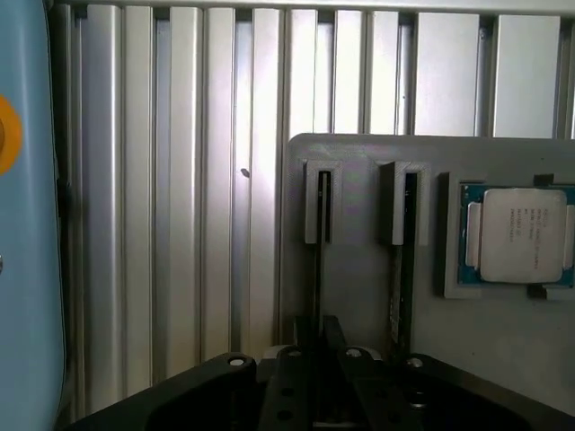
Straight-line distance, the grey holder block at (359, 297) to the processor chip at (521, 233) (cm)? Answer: 7.8 cm
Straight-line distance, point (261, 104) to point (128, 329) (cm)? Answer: 13.1 cm
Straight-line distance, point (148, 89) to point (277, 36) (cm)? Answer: 6.8 cm
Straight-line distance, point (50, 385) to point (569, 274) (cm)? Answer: 23.0 cm
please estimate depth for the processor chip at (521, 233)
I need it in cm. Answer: 15.6 cm
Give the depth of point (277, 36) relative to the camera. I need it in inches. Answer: 6.7 in
